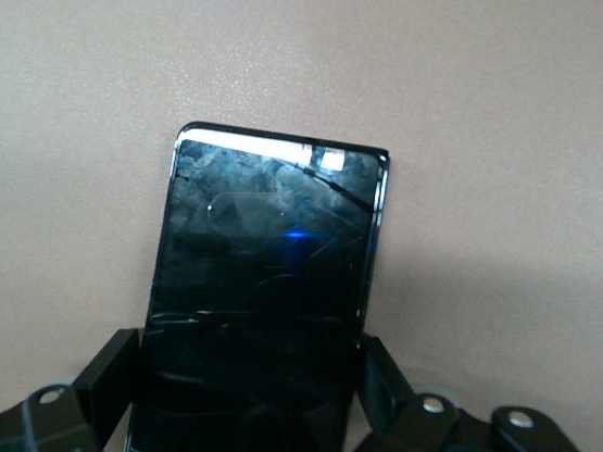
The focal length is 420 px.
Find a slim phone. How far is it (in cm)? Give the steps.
Pixel: (251, 335)
Opposite edges: (153, 284), (363, 317)
Apparent span = √((363 - 153)² + (317 - 284)²) = 213 px
Real span ≈ 7.0 cm
Distance = focal length · real span / apparent span = 420 · 7.0 / 213 = 13.8 cm
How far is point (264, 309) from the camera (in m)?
0.137
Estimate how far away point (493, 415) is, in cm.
9.9
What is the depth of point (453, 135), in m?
0.147
